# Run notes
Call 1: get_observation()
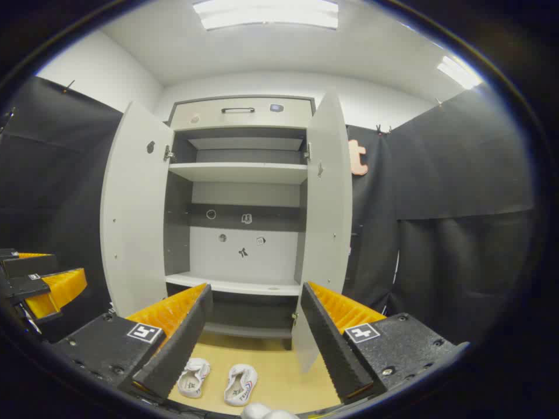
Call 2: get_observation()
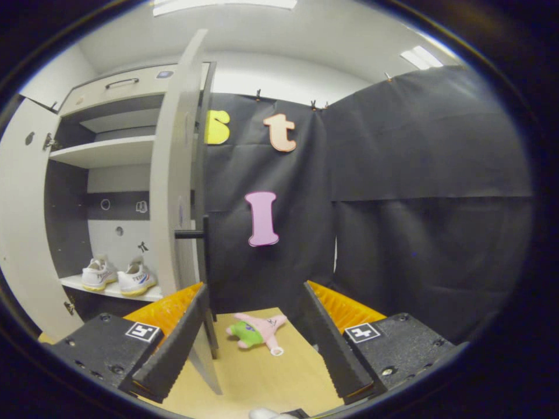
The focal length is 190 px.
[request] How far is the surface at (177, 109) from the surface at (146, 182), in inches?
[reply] 22.4 inches
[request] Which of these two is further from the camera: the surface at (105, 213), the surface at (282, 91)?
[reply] the surface at (282, 91)
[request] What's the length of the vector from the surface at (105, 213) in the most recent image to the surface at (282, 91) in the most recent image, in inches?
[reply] 52.3 inches
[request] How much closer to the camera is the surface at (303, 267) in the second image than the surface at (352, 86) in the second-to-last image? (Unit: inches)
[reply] 10.3 inches
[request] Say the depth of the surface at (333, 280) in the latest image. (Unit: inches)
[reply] 43.1 inches
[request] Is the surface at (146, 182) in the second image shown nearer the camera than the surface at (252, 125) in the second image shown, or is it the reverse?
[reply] the surface at (146, 182) in the second image shown
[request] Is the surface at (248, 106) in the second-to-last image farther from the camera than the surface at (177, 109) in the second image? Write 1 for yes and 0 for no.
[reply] 1
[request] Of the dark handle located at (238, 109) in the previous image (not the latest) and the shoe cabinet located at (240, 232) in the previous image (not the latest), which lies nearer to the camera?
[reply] the dark handle
